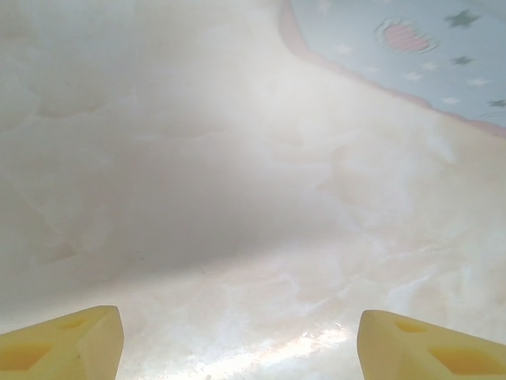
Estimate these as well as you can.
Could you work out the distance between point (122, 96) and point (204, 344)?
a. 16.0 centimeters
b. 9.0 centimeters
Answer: b. 9.0 centimeters
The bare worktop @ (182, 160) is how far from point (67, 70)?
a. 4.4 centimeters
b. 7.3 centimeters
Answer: a. 4.4 centimeters
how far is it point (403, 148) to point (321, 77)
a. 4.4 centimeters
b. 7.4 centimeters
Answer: a. 4.4 centimeters
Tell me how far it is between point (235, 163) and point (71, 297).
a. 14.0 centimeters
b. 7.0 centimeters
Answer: b. 7.0 centimeters
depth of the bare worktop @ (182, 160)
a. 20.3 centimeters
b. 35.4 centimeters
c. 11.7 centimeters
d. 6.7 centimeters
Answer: c. 11.7 centimeters
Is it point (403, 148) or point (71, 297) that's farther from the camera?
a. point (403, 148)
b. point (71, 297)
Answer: a. point (403, 148)
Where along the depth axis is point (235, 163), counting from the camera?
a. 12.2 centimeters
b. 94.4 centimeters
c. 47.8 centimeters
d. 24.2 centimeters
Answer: a. 12.2 centimeters
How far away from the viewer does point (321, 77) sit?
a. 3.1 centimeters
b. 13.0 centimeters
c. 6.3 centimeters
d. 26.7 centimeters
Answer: b. 13.0 centimeters
